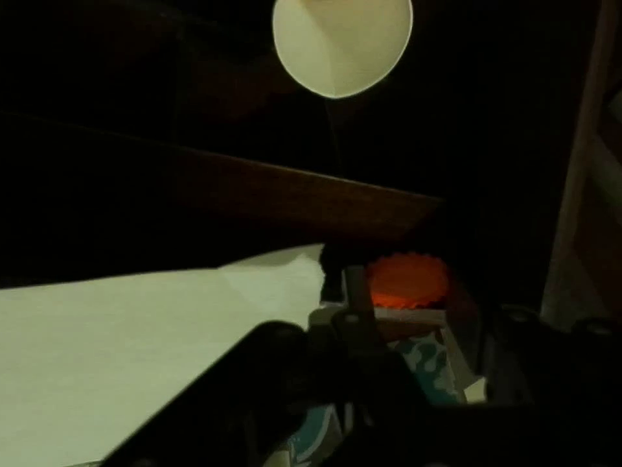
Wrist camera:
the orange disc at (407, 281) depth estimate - 16.2 centimetres
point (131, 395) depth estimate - 30.4 centimetres
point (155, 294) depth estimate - 21.4 centimetres
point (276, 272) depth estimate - 21.1 centimetres
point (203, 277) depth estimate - 20.8 centimetres
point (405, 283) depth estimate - 16.2 centimetres
